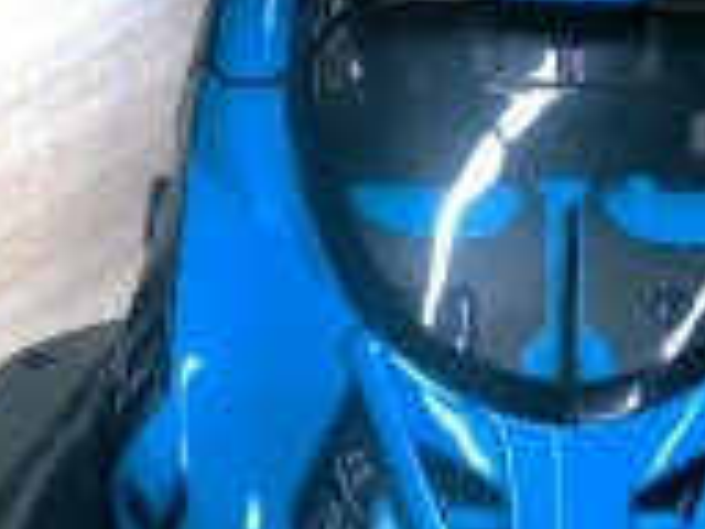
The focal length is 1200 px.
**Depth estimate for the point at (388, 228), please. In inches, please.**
It's 3.3 in away.

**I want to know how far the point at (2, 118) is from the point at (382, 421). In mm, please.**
About 76 mm.

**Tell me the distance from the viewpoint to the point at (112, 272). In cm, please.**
I'd estimate 12.3 cm.

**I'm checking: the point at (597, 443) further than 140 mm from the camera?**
No

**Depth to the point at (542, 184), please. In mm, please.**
Maybe 83 mm.

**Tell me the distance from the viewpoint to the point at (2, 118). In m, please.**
Estimated at 0.135 m.

